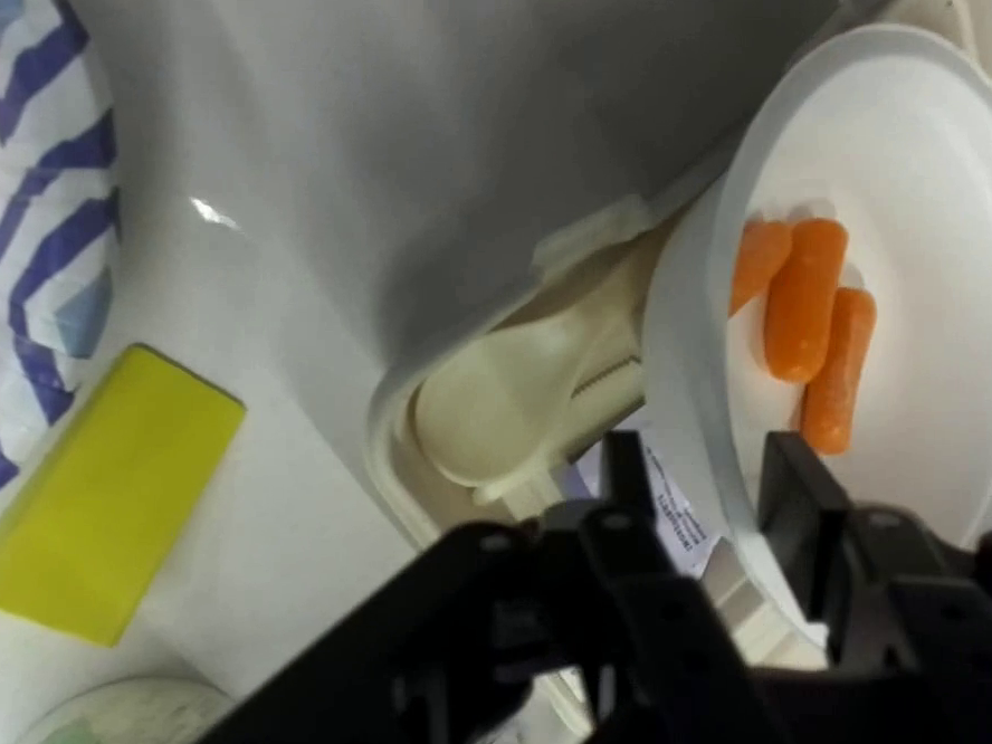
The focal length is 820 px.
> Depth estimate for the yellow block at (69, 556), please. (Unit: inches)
The camera sees the yellow block at (69, 556) at a depth of 6.7 in.
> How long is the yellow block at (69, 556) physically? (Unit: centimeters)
Taking its longest dimension, the yellow block at (69, 556) measures about 5.9 cm.
